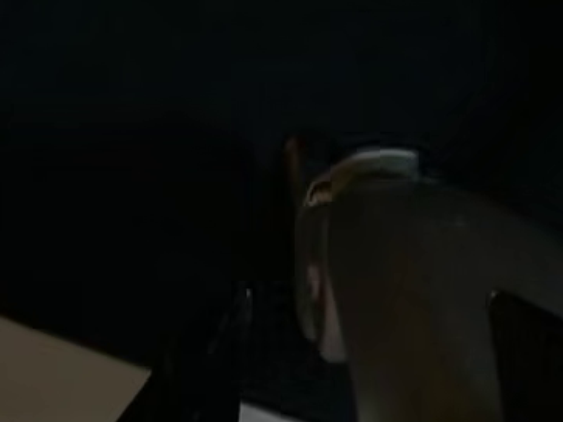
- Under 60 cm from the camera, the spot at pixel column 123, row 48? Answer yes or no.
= yes
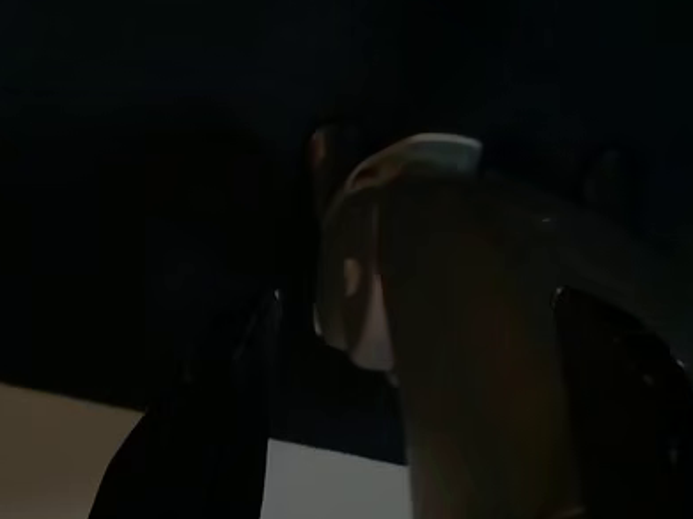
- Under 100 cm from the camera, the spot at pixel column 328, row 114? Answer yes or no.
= yes
